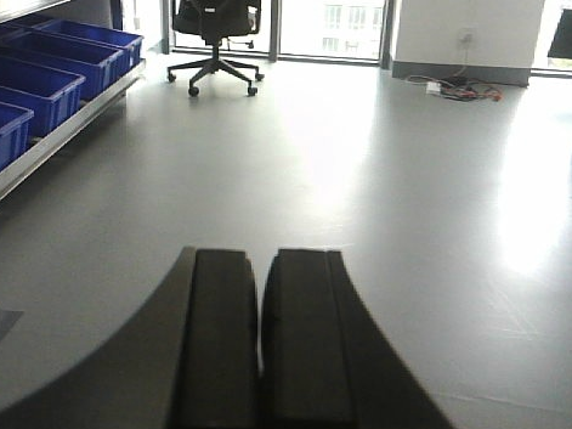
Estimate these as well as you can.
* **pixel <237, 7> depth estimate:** 330 cm
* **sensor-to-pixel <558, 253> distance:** 206 cm
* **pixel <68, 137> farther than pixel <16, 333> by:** 80 cm
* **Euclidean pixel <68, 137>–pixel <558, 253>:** 181 cm
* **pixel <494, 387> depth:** 148 cm
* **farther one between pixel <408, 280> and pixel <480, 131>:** Pixel <480, 131>
